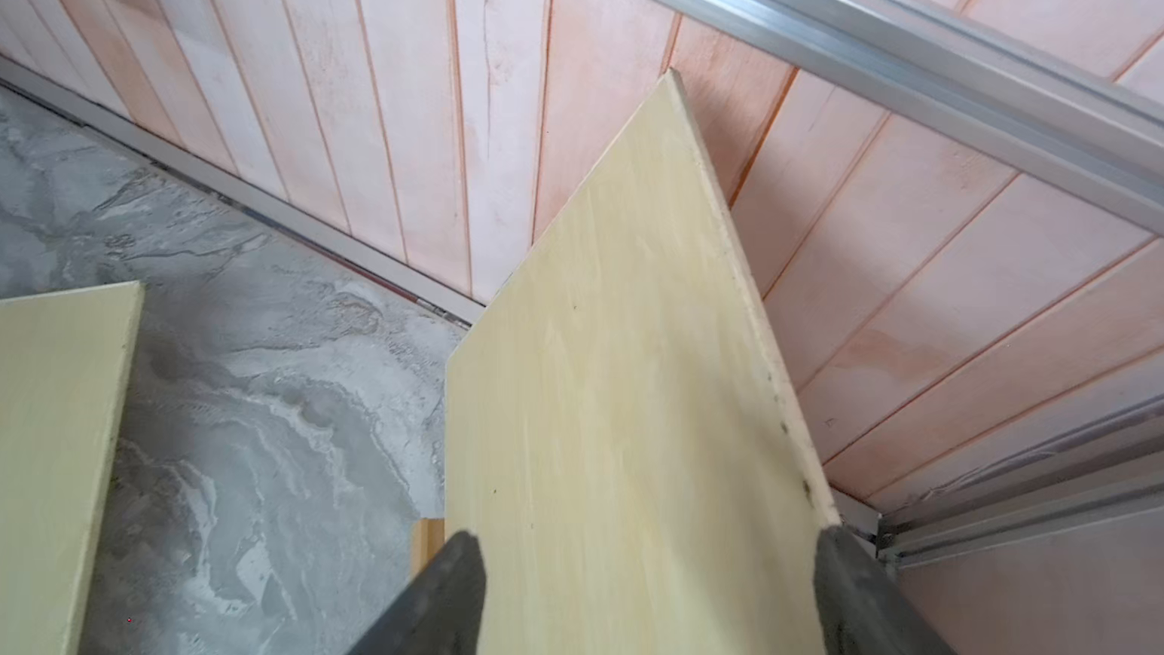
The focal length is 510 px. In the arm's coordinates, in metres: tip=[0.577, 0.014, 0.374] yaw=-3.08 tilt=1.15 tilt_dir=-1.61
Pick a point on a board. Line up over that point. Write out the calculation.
Board: at (640, 497)
Going straight down, the gripper lands at: (577, 636)
Error right in the picture ≈ 0.015 m
Error up in the picture ≈ 0.039 m
Picture right, in the arm's axes = (cos(yaw), sin(yaw)) = (cos(-3.08), sin(-3.08)) = (-0.998, -0.062)
Picture up, in the arm's axes = (-sin(yaw), cos(yaw)) = (0.062, -0.998)
Move = error right × picture right + error up × picture up = 0.015 × (-0.998, -0.062) + 0.039 × (0.062, -0.998) = (-0.013, -0.040) m
Goal = tip + move = (0.577, 0.014) + (-0.013, -0.040) = (0.564, -0.026) m
Length of the move = √((-0.013)² + (-0.040)²) = 0.042 m
Lined up before the move (within 0.02 m)? 0.042 ≥ 0.02, so no
